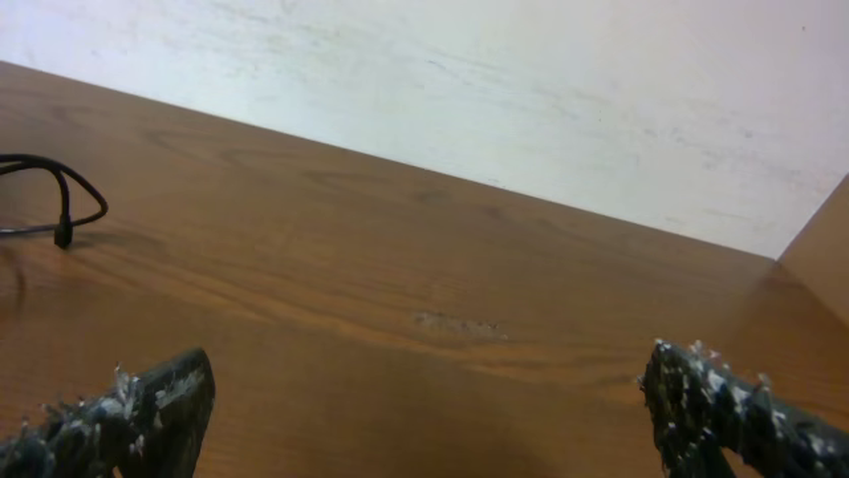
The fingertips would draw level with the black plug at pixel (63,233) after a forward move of 0.222 metres.
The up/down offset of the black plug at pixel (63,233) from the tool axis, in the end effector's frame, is 0.060 metres down.
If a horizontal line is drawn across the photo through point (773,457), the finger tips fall above it.
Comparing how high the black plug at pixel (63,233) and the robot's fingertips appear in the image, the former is higher.
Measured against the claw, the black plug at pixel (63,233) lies left.
